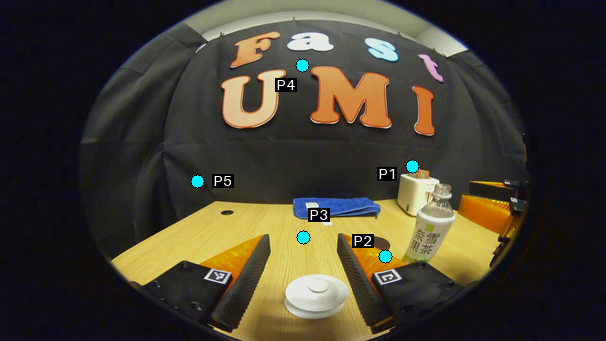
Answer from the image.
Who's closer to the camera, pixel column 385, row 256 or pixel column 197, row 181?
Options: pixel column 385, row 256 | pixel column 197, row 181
pixel column 385, row 256

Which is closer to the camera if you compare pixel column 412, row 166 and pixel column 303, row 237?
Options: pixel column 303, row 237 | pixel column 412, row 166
pixel column 303, row 237

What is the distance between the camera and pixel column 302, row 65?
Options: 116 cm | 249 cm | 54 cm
54 cm

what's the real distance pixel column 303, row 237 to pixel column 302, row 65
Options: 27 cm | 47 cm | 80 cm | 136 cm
80 cm

